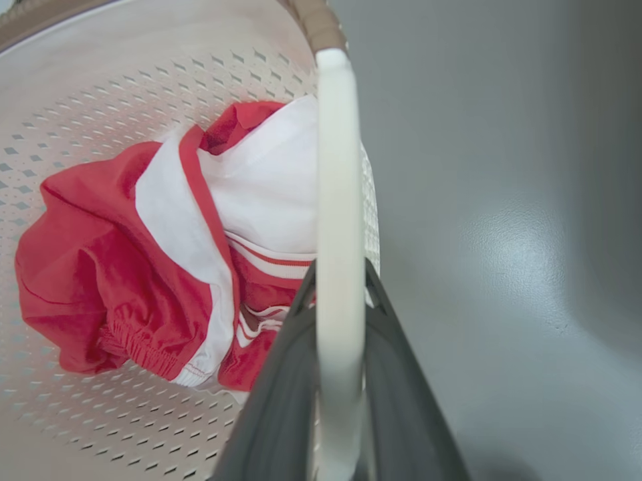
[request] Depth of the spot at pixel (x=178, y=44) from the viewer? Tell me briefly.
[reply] The spot at pixel (x=178, y=44) sits about 5.9 inches away.
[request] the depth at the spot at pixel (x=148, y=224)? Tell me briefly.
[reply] Roughly 6.9 inches.
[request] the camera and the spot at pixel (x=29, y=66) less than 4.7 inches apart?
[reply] no
